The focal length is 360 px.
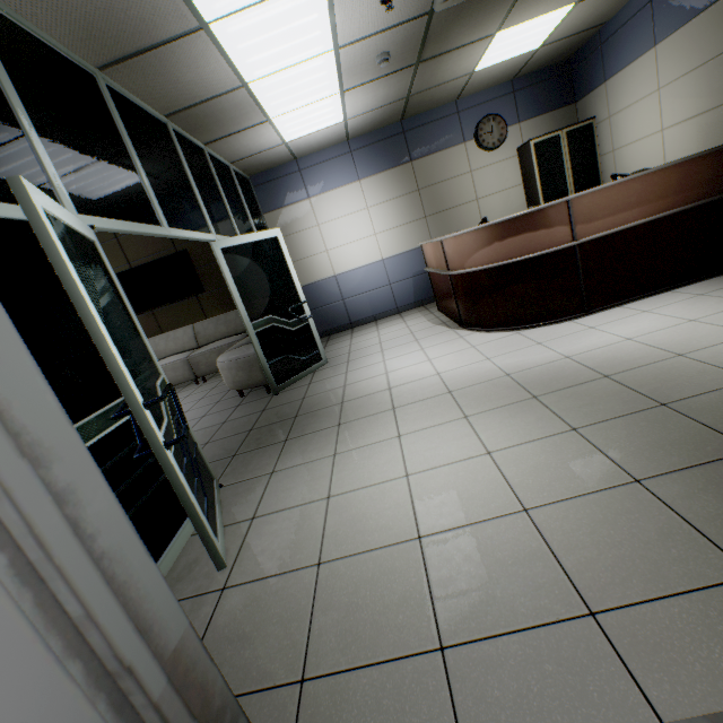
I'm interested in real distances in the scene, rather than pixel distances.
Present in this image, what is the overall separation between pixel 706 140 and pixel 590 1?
222 cm

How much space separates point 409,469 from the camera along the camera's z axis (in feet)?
7.30

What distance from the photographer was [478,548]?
5.05 ft

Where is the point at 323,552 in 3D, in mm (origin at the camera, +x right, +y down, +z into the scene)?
(-188, 952, 1797)

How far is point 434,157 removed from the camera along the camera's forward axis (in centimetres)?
662

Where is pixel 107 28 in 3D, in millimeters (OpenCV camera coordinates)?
(-1772, -2324, 2525)

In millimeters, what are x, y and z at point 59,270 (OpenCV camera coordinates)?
(-1232, -371, 1474)

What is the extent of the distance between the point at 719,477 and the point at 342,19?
14.1 ft

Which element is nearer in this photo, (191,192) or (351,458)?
(351,458)

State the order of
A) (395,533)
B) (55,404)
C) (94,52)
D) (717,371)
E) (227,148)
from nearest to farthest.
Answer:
(55,404) < (395,533) < (717,371) < (94,52) < (227,148)

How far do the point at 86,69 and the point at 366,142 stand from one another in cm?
472

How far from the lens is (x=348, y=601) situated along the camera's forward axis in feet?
4.91

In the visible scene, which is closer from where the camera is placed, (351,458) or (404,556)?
(404,556)

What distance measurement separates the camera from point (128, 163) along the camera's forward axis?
2.95 m

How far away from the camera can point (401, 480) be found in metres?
2.15

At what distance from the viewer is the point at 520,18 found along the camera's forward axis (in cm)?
429

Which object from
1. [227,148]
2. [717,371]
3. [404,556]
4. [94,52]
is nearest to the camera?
[404,556]

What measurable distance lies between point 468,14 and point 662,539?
500 cm

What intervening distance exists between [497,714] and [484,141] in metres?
7.59

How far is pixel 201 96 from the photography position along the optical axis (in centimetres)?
370

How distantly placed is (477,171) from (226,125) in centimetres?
444

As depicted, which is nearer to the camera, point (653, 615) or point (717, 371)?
point (653, 615)

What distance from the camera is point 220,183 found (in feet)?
16.7
